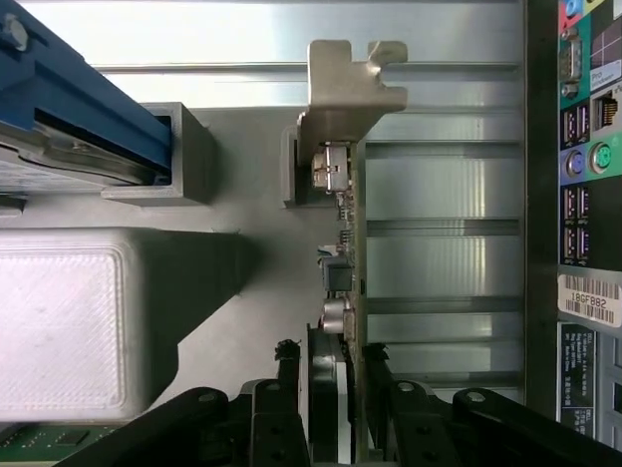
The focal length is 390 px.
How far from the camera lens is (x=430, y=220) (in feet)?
0.661

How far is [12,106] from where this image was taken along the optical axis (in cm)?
7.3

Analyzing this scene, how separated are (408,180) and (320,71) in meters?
0.136

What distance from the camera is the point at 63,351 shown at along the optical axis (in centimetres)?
5.4

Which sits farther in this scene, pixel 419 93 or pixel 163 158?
pixel 419 93

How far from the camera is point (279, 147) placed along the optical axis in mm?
197

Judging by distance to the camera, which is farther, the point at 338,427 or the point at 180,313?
the point at 338,427

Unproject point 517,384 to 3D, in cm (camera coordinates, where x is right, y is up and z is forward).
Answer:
(10.6, -7.7, 19.8)

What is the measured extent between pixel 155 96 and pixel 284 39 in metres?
0.072

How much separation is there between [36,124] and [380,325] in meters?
0.168

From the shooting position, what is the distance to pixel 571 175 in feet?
0.575

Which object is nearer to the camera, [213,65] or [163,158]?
[163,158]

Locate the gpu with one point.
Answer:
(352, 245)

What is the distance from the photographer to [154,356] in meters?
0.060

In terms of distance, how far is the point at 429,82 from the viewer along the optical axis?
201mm

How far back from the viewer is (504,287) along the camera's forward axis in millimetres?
201

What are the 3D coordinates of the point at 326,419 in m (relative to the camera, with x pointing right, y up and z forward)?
(0.005, -0.058, 0.121)

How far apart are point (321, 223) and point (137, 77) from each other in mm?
121
